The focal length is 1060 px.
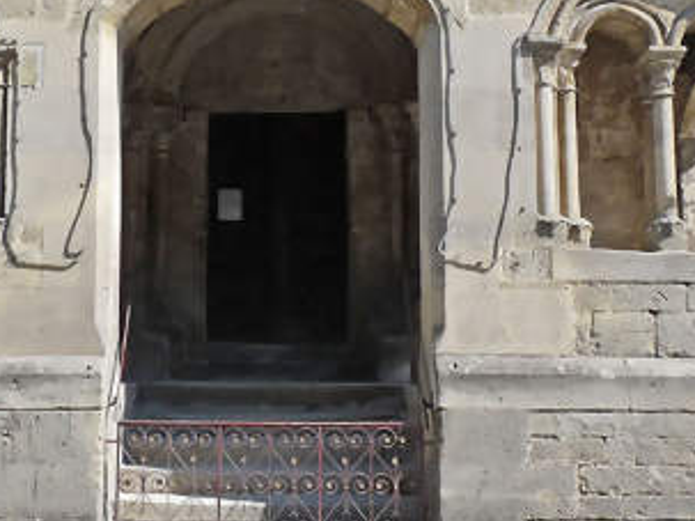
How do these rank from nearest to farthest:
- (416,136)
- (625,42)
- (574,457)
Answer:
(574,457)
(625,42)
(416,136)

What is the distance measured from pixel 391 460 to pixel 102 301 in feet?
8.01

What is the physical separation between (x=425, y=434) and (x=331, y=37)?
14.5 feet

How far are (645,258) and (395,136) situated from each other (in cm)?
335

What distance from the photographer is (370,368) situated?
973cm

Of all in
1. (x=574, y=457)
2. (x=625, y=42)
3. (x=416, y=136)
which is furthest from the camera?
(x=416, y=136)

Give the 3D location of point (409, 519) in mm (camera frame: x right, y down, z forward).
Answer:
(413, 1761, 7391)

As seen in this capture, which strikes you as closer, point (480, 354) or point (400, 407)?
point (480, 354)

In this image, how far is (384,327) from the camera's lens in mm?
9845

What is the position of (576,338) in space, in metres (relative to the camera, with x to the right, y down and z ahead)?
(1.50, 0.51, 7.12)

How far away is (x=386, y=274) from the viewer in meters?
9.99

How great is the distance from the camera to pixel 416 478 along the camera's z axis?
761cm

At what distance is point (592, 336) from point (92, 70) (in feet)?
12.5

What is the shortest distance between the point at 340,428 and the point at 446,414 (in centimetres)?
72

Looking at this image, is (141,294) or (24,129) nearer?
(24,129)

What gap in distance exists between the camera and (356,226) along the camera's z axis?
33.1 feet

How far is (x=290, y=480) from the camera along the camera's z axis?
7622 millimetres

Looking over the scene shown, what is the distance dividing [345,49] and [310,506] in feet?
15.1

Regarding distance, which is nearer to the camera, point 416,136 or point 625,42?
point 625,42

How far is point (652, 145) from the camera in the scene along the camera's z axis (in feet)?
25.0

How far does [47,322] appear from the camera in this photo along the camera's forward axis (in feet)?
22.8

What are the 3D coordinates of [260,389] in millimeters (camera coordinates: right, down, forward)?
(-728, 1059, 8806)

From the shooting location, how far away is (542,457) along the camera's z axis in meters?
6.97
